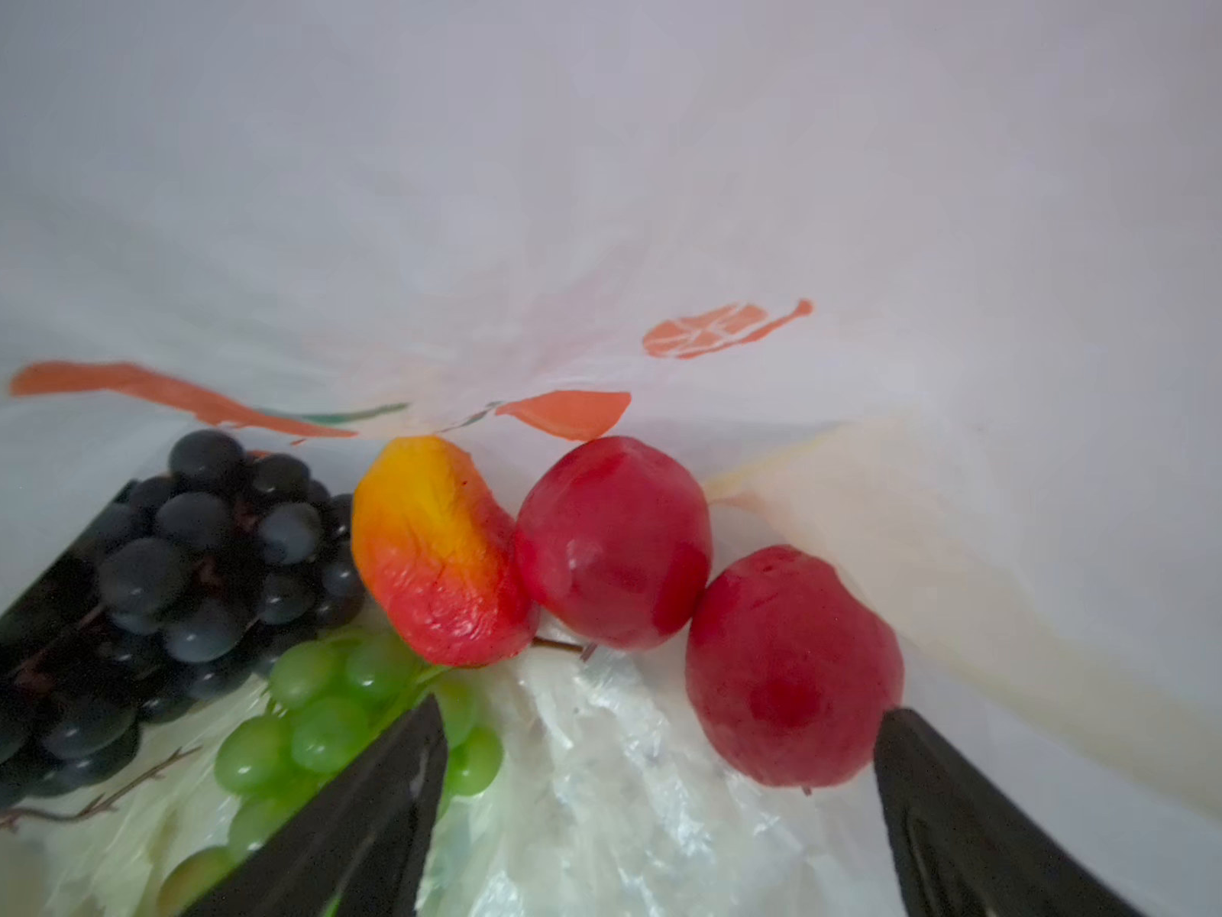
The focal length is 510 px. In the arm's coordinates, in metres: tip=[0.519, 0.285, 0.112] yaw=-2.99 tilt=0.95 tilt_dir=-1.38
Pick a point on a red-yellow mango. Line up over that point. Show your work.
Red-yellow mango: at (436, 555)
Spot straight below the gripper: (679, 741)
Gap right in the image ≈ -0.072 m
Gap up in the image ≈ 0.045 m
Image right, in the arm's axes = (cos(yaw), sin(yaw)) = (cos(-2.99), sin(-2.99)) = (-0.989, -0.151)
Image up, in the arm's axes = (-sin(yaw), cos(yaw)) = (0.151, -0.989)
Move = gap right × image right + gap up × image up = -0.072 × (-0.989, -0.151) + 0.045 × (0.151, -0.989) = (0.078, -0.034) m
Target = tip + move = (0.519, 0.285) + (0.078, -0.034) = (0.597, 0.251) m
Distance to move = √(0.078² + (-0.034)²) = 0.085 m
Already lined up (within 0.02 m)? 0.085 ≥ 0.02, so no
